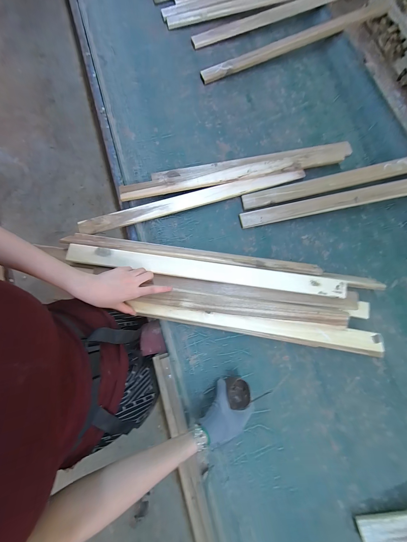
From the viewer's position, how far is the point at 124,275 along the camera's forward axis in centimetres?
39.2

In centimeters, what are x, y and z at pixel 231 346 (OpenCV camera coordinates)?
(6.6, 17.8, 49.0)

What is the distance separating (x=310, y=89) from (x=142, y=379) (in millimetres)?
963

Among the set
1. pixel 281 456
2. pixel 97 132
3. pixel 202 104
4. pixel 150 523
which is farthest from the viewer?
pixel 97 132

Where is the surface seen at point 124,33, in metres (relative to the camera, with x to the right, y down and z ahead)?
(-0.269, -0.807, 0.702)

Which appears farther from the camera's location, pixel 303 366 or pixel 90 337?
pixel 303 366

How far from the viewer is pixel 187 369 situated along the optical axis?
0.46 meters

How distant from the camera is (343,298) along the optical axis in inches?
17.54

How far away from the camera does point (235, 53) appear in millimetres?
696

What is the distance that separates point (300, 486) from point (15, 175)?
211.4 centimetres

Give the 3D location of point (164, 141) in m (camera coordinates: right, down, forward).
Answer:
(-0.115, -0.383, 0.612)

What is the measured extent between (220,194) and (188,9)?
2.352ft

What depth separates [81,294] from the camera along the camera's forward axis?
1.138 feet

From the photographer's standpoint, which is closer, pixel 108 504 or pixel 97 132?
pixel 108 504

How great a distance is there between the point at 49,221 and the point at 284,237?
1.52m

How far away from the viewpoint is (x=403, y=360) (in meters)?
0.49

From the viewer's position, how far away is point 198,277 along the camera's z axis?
1.492 ft

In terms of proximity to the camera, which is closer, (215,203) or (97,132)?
(215,203)

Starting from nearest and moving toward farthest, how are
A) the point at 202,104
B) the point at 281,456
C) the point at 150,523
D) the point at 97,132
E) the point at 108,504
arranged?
the point at 108,504
the point at 281,456
the point at 202,104
the point at 150,523
the point at 97,132

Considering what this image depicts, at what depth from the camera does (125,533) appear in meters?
1.07

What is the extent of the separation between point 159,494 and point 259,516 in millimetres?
962

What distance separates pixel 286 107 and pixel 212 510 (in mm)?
1023

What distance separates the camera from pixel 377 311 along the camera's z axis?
50.6cm
